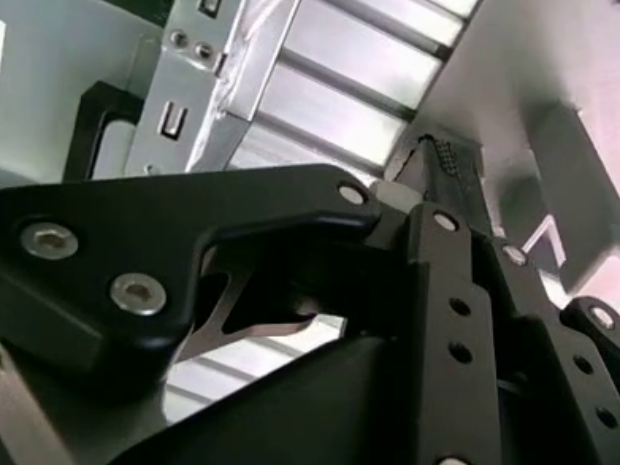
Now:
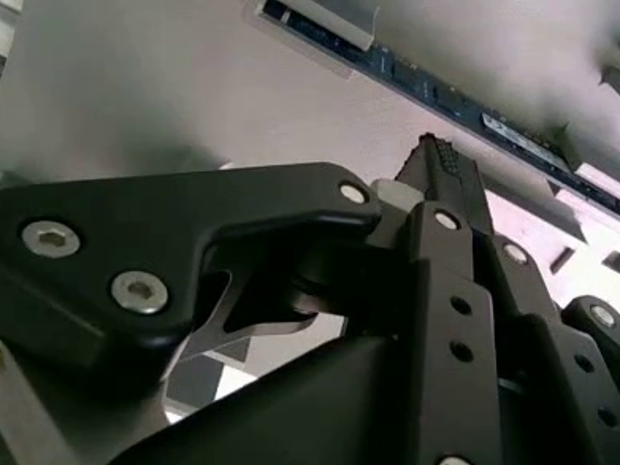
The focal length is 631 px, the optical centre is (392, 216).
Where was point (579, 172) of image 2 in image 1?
out of view
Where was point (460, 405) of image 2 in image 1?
on the gripper
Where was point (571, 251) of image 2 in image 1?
out of view
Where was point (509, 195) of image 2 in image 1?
out of view
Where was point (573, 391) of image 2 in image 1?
on the gripper
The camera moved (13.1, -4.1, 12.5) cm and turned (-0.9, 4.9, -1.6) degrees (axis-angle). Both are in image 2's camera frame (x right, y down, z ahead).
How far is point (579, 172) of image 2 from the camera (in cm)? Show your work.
Match in image 1: out of view, so can't triangulate
Estimated depth ~ 19.7 cm
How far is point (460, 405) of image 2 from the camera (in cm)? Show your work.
Match in image 1: it moves with the camera, so can't triangulate
Estimated depth ~ 7.6 cm
